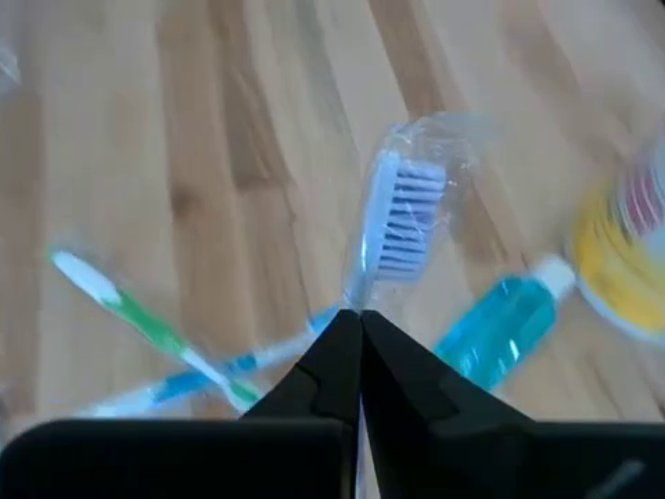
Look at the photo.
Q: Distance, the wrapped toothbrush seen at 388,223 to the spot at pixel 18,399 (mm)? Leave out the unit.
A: 254
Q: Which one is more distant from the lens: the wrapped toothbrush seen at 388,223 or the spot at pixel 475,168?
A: spot at pixel 475,168
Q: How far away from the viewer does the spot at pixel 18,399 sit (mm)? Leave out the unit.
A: 248
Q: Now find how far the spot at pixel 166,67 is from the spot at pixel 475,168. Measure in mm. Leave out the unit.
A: 244
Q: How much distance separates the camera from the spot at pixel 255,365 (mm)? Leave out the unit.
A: 255
